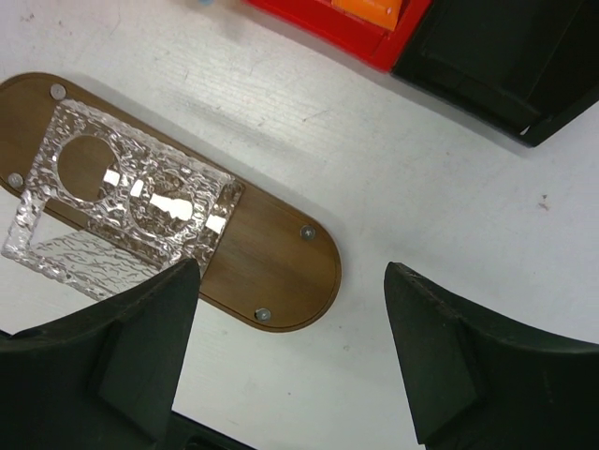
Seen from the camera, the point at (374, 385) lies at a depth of 0.33 metres.
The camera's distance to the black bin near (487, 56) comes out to 0.28 metres.
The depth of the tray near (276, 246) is 0.29 metres.
